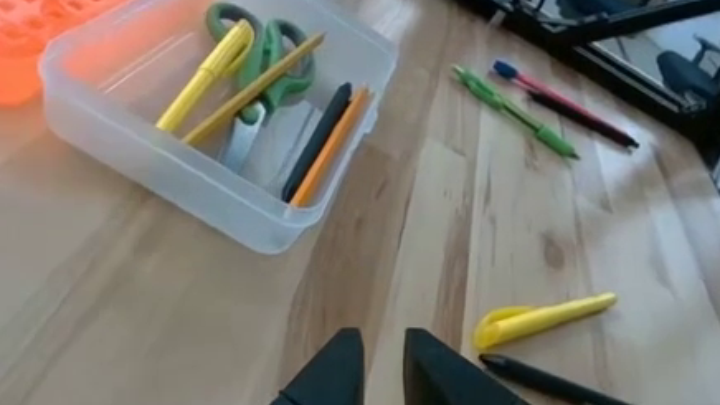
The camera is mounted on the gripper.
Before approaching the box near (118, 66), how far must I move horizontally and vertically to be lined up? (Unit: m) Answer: I'd say 0.124 m left and 0.057 m up.
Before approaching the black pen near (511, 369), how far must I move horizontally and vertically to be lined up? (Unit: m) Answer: I'd say 0.075 m right and 0.086 m down.
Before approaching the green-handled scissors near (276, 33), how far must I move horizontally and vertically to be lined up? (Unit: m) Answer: I'd say 0.054 m left and 0.078 m up.
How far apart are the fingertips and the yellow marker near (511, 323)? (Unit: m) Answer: It's 0.192 m.
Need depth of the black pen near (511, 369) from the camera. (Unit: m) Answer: The black pen near (511, 369) sits about 0.268 m away.
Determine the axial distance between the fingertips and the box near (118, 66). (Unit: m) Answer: 0.192 m along the approach axis.
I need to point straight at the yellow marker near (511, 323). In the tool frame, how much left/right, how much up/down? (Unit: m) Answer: To center the yellow marker near (511, 323) on the tool axis, the gripper moves 0.080 m right and 0.071 m down.
